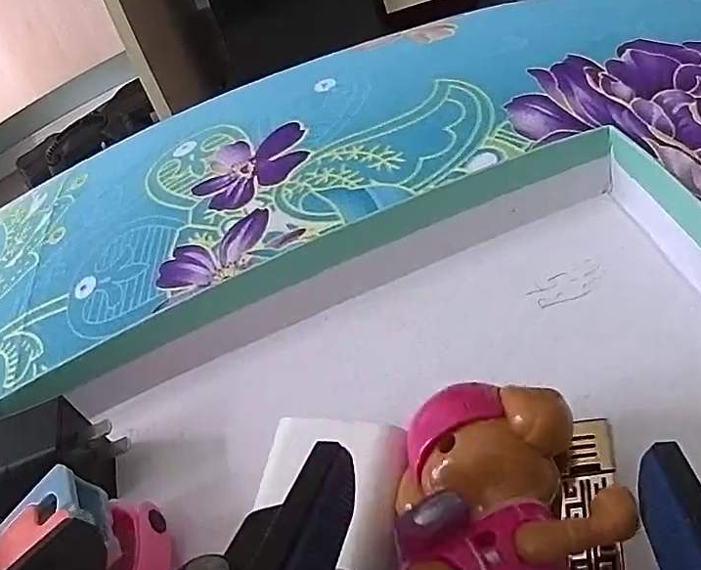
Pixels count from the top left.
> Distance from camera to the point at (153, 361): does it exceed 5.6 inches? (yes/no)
Yes.
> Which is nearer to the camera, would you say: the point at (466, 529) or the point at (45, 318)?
Looks like the point at (466, 529).
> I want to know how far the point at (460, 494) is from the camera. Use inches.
4.9 inches, roughly.
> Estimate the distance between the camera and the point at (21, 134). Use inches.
Looks like 61.2 inches.
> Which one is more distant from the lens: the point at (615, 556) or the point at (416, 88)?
the point at (416, 88)
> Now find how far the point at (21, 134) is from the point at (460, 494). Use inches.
It's about 71.7 inches.
